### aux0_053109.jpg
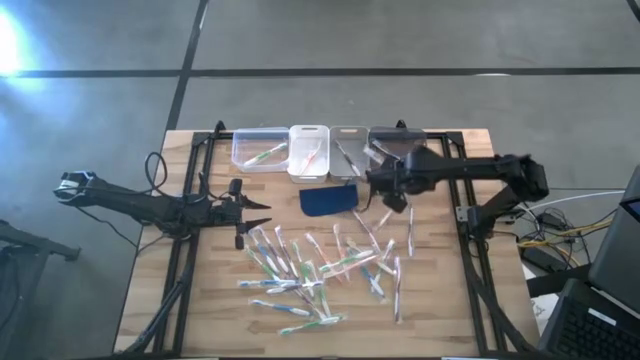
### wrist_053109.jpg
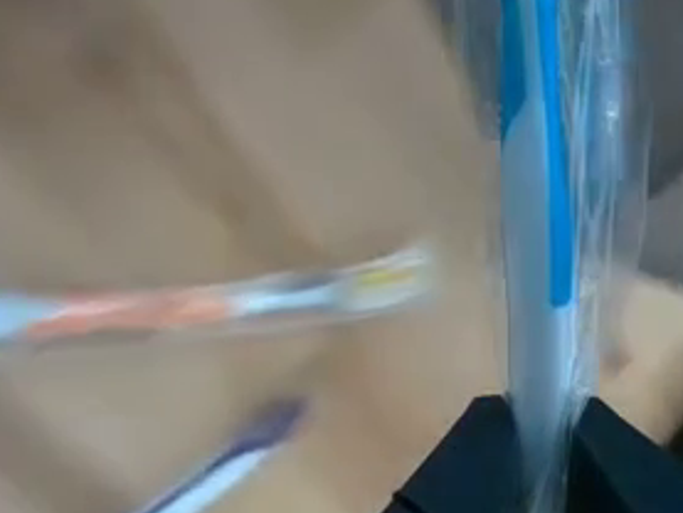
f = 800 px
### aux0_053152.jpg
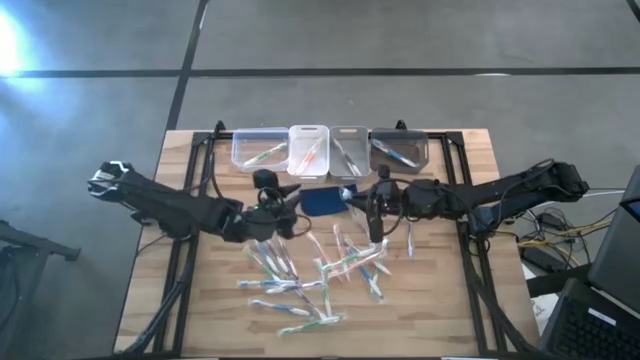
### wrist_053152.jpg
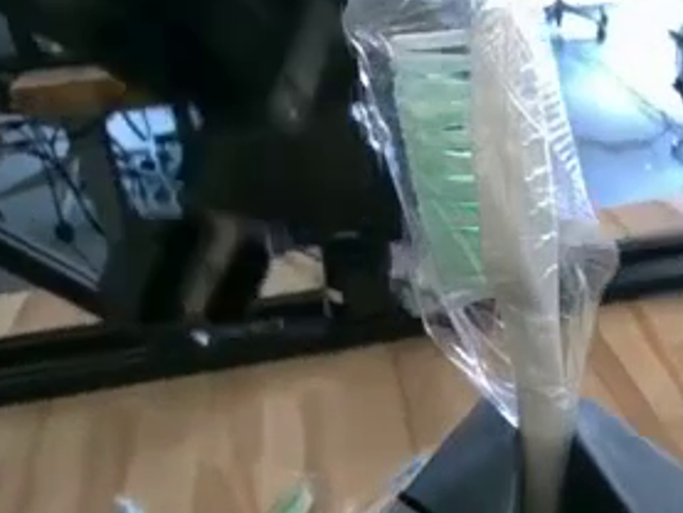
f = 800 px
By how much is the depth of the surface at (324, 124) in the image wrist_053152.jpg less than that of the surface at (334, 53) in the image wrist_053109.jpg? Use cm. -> 4.6 cm
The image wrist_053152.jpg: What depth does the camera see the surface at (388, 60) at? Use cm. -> Roughly 10.4 cm
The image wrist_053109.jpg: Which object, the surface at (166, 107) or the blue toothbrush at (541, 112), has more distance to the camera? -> The surface at (166, 107)
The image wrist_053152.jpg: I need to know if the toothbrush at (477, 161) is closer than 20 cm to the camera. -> Yes
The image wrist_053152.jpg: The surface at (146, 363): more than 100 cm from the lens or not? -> No
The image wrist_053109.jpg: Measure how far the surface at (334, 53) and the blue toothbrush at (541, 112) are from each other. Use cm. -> Roughly 19.8 cm
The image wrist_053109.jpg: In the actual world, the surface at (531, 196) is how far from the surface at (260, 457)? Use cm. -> Roughly 21.0 cm
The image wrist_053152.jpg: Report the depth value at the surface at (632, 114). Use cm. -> Roughly 352.1 cm
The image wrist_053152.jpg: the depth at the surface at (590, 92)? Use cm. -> Roughly 381.7 cm
